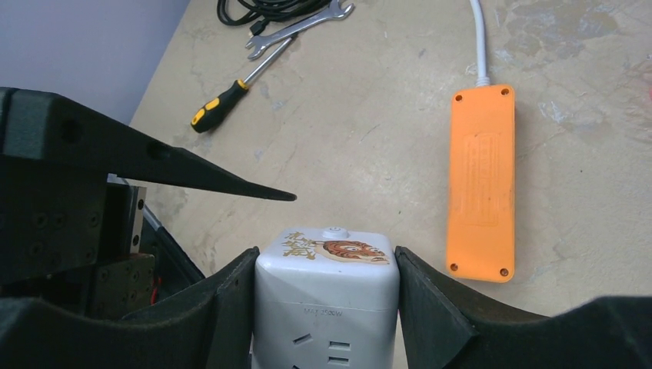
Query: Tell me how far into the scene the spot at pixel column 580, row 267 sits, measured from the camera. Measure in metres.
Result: 0.25 meters.
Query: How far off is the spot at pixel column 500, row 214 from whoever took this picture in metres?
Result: 0.26 meters.
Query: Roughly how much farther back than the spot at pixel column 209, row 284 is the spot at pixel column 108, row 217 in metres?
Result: 0.08 meters.
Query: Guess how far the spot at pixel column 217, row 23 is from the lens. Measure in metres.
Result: 0.54 meters.
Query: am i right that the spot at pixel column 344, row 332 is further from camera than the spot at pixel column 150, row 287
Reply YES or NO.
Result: NO.
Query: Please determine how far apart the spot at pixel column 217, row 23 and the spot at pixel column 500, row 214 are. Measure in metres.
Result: 0.51 meters.
